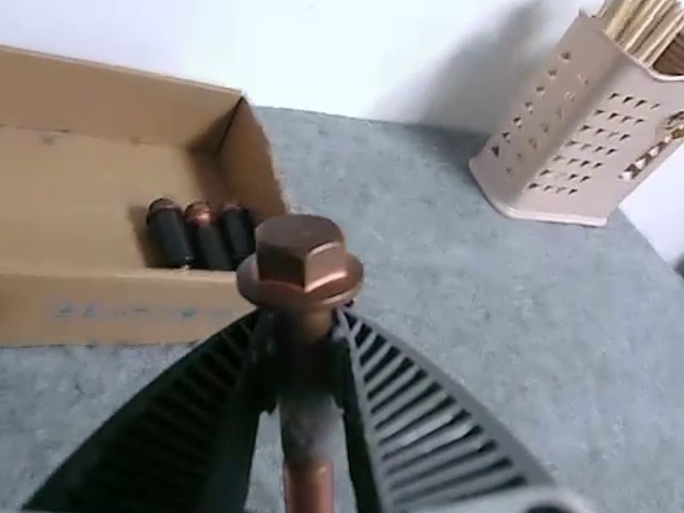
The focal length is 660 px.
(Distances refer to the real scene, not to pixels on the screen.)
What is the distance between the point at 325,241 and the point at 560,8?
1.680 ft

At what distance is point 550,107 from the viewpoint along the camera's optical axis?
50.8cm

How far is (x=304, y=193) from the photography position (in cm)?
45.1

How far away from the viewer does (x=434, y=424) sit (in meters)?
0.095

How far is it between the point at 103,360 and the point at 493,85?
0.428 meters

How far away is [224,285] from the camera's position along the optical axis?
29.7 centimetres

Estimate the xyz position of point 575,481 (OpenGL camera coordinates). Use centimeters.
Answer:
(13.1, -12.6, -38.2)

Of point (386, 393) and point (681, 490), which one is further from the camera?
point (681, 490)

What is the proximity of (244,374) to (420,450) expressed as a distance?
0.032 metres

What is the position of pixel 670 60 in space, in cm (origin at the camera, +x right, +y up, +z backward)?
(24.4, 14.6, -49.2)

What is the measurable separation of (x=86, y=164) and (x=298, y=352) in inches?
11.90

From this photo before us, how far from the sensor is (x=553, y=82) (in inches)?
19.91

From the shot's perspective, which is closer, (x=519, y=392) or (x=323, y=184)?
(x=519, y=392)

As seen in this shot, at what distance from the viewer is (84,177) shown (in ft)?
1.206

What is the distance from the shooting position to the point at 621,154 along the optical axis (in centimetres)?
52.9

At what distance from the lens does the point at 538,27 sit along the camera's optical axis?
552 mm

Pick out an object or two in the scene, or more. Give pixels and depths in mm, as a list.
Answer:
- copper bolt (300, 269): 109 mm

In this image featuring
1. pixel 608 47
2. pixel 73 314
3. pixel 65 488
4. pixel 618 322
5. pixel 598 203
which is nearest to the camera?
pixel 65 488
